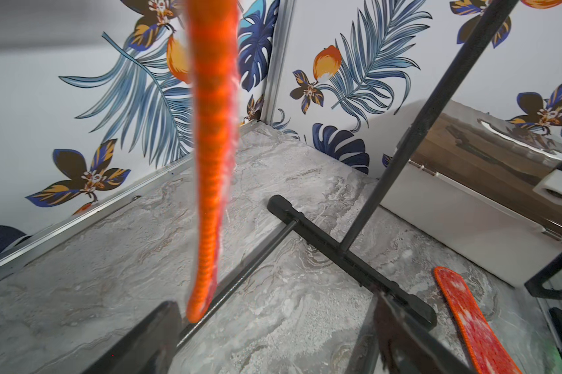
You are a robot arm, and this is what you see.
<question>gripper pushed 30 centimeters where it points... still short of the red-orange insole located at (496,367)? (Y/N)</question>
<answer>N</answer>
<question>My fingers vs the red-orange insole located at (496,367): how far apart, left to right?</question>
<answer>30.6 centimeters to the right</answer>
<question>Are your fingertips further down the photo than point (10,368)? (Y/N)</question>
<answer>N</answer>
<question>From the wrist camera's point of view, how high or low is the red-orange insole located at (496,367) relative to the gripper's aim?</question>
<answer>26.5 centimeters down</answer>
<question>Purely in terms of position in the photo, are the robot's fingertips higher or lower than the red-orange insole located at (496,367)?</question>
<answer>higher</answer>
